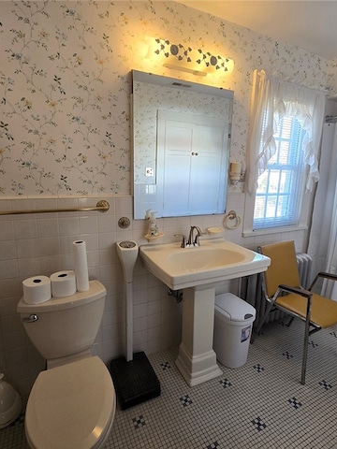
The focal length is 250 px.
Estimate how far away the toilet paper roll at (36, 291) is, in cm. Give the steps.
Endpoints: (36, 275), (36, 304)
True size ≈ 14.4 cm
Size in the image = 304 - 275 = 29 px
Depth = focal length × true size / size in the image = 250 × 14.4 / 29 = 124.1 cm
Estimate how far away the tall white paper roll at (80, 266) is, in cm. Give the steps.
Endpoints: (79, 240), (83, 292)
True size ≈ 28.2 cm
Size in the image = √((83 - 79)² + (292 - 240)²) = 52 px
Depth = focal length × true size / size in the image = 250 × 28.2 / 52 = 135.6 cm
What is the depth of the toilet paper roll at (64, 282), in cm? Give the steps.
Endpoints: (63, 270), (63, 297)
True size ≈ 14.1 cm
Size in the image = 297 - 270 = 27 px
Depth = focal length × true size / size in the image = 250 × 14.1 / 27 = 130.6 cm
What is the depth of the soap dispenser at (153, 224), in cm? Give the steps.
Endpoints: (146, 210), (154, 239)
True size ≈ 19.6 cm
Size in the image = √((154 - 146)² + (239 - 210)²) = 30 px
Depth = focal length × true size / size in the image = 250 × 19.6 / 30 = 163.3 cm
